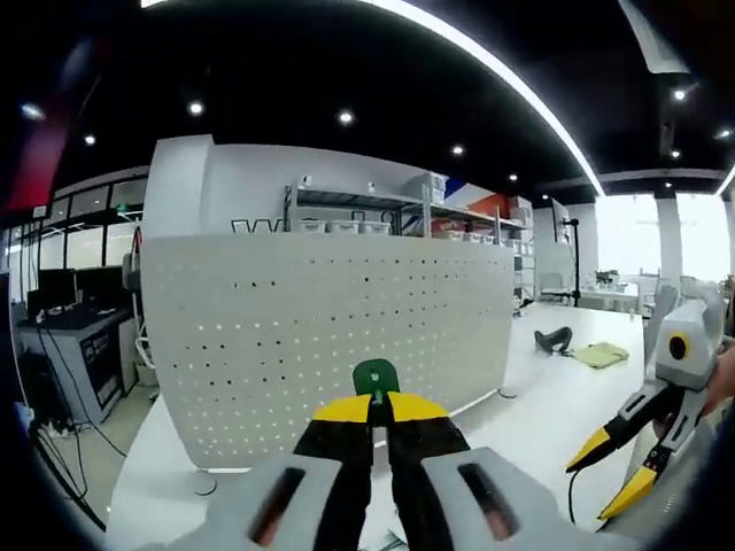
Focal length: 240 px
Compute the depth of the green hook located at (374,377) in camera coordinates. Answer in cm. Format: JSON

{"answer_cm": 13}

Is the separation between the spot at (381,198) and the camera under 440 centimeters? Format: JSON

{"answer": true}

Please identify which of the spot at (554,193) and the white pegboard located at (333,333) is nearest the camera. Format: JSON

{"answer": "white pegboard located at (333,333)"}

